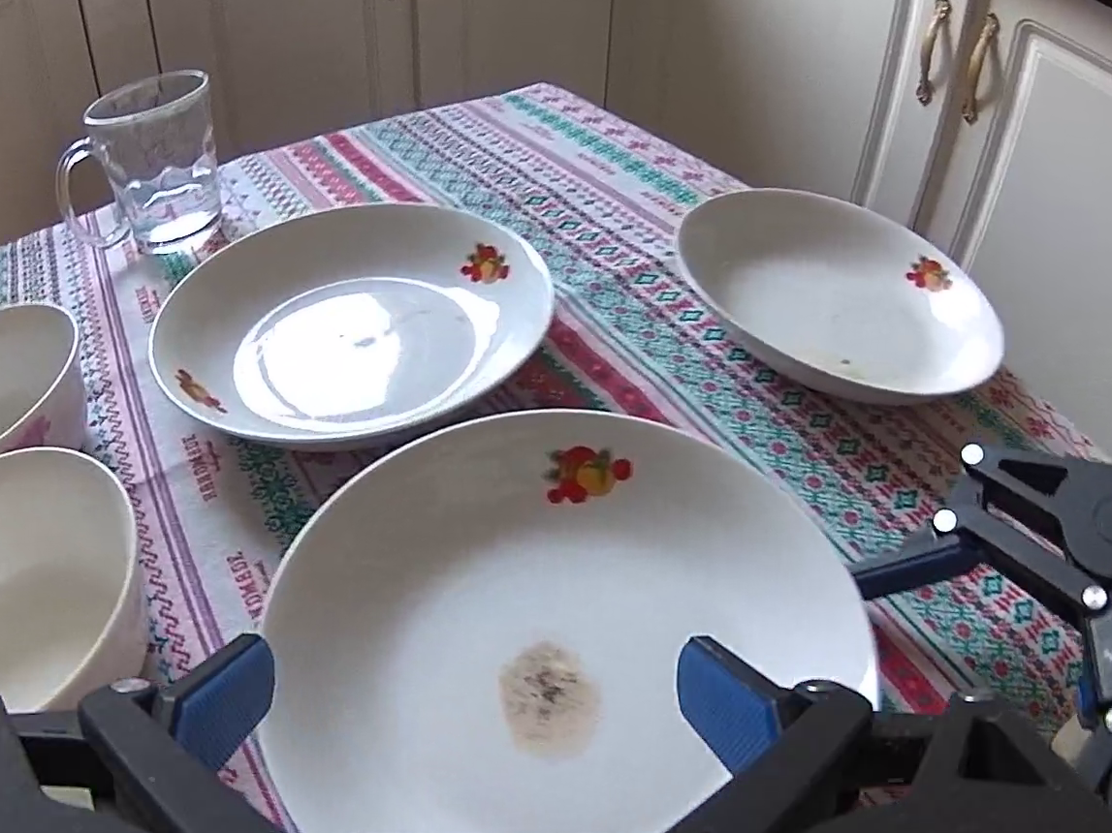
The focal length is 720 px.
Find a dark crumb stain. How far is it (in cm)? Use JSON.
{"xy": [552, 704], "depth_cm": 21.2}
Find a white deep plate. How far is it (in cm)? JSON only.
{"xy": [509, 556], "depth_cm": 24.8}
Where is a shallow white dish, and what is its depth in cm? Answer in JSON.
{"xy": [358, 323], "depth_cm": 34.2}
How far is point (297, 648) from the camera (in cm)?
20.2
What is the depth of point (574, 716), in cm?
21.0
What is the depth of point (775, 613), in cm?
21.9
